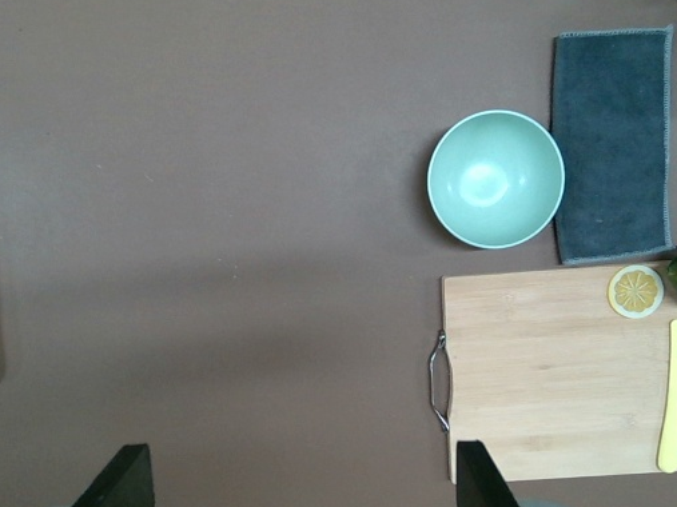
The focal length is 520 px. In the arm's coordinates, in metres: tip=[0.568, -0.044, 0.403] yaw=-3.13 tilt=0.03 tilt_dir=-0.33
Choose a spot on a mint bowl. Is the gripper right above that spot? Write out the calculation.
Mint bowl: pixel (494, 178)
Going straight down, the gripper lands at: (337, 278)
Gap right in the image ≈ 0.166 m
Gap up in the image ≈ 0.106 m
Image right, in the arm's axes = (cos(yaw), sin(yaw)) = (cos(-3.13), sin(-3.13)) = (-1.000, -0.012)
Image up, in the arm's axes = (-sin(yaw), cos(yaw)) = (0.012, -1.000)
Move = gap right * image right + gap up * image up = 0.166 * (-1.000, -0.012) + 0.106 * (0.012, -1.000) = (-0.165, -0.108) m
Target = tip + move = (0.568, -0.044) + (-0.165, -0.108) = (0.403, -0.152) m
Distance to move = sqrt((-0.165)^2 + (-0.108)^2) = 0.197 m
Lined up (within 0.02 m)? 0.197 >= 0.02, so no
